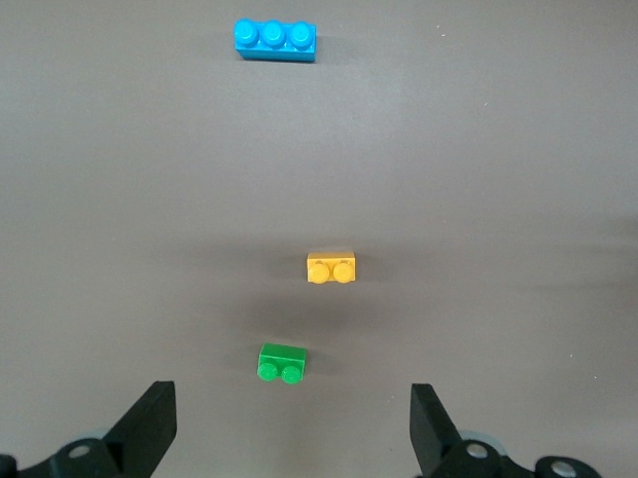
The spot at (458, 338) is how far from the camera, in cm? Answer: 57.0
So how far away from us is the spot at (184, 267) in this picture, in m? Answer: 0.554
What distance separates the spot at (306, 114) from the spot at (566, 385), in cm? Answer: 54.2
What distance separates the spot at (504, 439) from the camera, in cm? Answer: 60.0
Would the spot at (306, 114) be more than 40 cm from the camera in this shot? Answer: Yes
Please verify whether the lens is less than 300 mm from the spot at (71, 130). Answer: No
